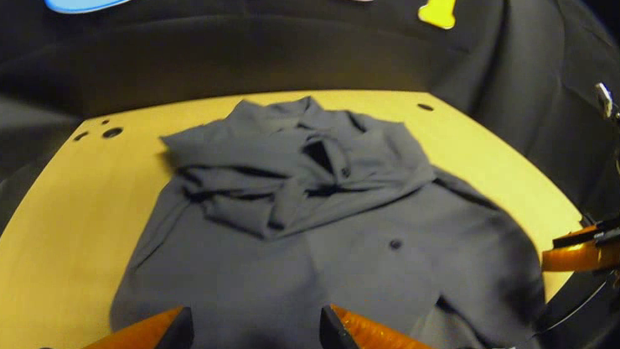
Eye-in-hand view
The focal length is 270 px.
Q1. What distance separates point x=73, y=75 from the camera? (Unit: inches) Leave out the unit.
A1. 16.1

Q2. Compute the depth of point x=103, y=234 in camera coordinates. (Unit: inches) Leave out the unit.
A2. 10.2

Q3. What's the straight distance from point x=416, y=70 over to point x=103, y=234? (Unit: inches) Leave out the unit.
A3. 36.4

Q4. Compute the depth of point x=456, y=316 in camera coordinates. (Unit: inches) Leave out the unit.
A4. 8.4

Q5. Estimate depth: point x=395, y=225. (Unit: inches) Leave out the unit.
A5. 12.4

